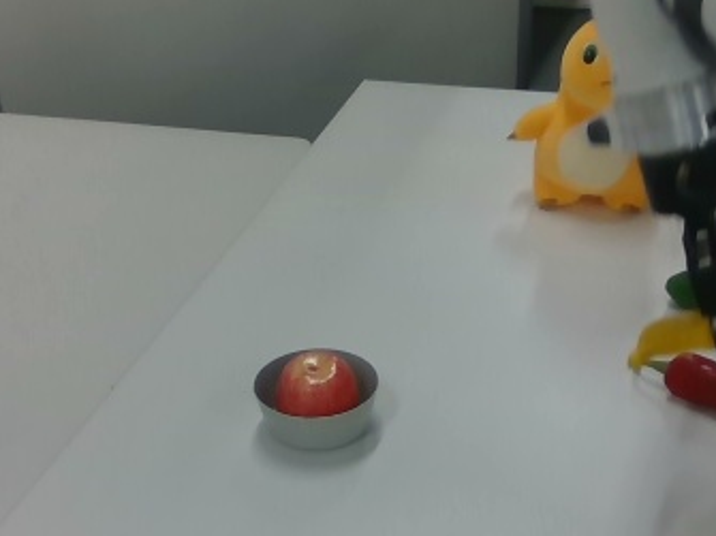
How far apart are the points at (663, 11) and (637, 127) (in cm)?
8.7
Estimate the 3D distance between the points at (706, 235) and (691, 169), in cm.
5.3
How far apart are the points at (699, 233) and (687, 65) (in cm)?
13.1
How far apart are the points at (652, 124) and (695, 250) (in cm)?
10.5
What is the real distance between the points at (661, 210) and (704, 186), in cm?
3.9
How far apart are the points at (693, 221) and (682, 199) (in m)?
0.019
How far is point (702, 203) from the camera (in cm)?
99.6
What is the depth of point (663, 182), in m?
1.001
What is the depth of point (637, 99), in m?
0.972
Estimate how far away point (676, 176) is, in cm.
99.2
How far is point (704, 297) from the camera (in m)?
1.012
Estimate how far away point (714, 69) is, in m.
0.878
